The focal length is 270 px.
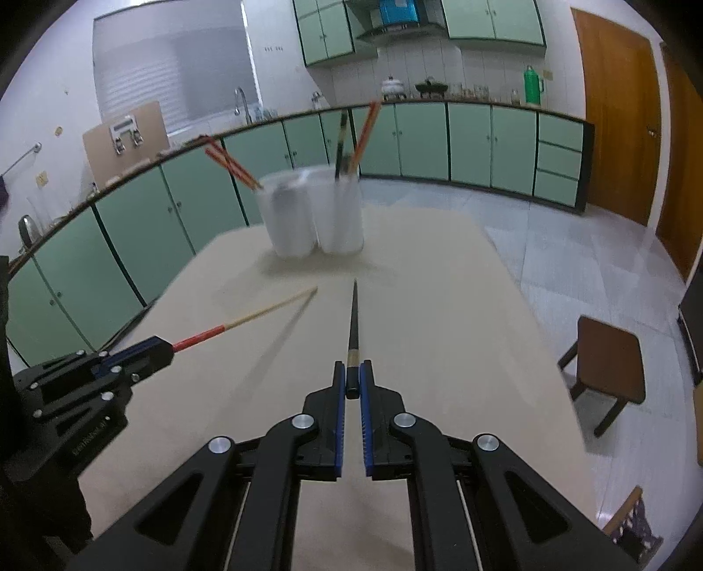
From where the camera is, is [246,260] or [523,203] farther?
[523,203]

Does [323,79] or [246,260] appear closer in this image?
[246,260]

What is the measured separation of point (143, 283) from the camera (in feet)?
3.941

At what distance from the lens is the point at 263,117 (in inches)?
76.41

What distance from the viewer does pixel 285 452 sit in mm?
63

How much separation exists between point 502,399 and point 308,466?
19.2 centimetres

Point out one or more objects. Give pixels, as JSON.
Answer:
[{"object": "black chopstick", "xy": [354, 321]}]

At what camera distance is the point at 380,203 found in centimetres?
192.2

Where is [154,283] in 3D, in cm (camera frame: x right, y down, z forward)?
(-114.5, -9.2, 125.6)

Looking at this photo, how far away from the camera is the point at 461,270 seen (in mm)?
331

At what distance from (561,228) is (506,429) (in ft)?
6.068

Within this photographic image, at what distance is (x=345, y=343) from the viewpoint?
268 millimetres

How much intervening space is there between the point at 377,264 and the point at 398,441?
12.18 inches

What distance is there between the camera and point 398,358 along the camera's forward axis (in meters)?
0.245

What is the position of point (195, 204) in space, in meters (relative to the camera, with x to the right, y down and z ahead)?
(-0.926, -0.564, 1.339)

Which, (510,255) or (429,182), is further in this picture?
(429,182)

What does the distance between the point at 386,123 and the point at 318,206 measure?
224.2 cm

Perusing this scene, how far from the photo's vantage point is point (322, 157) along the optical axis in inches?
80.85
